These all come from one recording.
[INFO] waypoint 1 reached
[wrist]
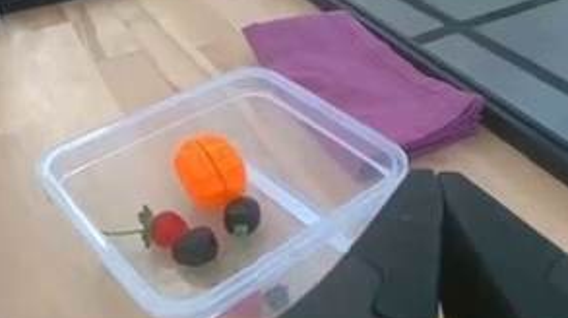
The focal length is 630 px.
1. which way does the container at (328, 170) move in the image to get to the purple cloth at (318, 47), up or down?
up
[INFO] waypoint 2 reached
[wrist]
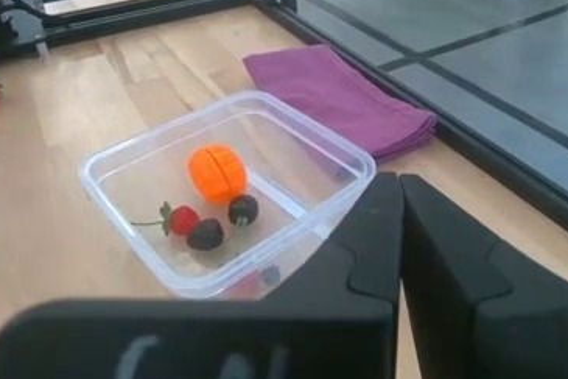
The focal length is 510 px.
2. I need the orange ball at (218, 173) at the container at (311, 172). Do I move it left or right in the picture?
right
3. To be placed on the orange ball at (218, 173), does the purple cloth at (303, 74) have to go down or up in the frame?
down
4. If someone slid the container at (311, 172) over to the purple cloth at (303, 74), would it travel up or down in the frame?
up
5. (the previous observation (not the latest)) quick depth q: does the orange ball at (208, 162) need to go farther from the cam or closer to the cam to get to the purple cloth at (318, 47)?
farther
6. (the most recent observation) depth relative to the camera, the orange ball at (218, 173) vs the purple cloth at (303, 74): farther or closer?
closer
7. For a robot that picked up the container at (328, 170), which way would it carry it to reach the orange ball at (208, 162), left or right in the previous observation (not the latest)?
left
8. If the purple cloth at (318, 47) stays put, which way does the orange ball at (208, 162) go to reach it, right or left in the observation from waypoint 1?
right
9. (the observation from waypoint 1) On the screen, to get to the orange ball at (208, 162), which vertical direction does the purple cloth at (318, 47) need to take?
down
